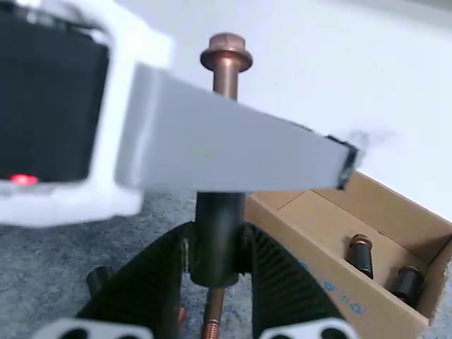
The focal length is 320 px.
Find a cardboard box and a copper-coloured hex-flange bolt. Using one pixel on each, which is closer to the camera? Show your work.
Cardboard box: pixel (314, 222), depth ≈ 33.7 cm
Copper-coloured hex-flange bolt: pixel (360, 258), depth ≈ 28.2 cm
Comparison: 28.2 < 33.7
Closer: copper-coloured hex-flange bolt
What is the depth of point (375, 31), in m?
0.38
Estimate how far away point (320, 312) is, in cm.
7.9
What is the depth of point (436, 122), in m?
0.38
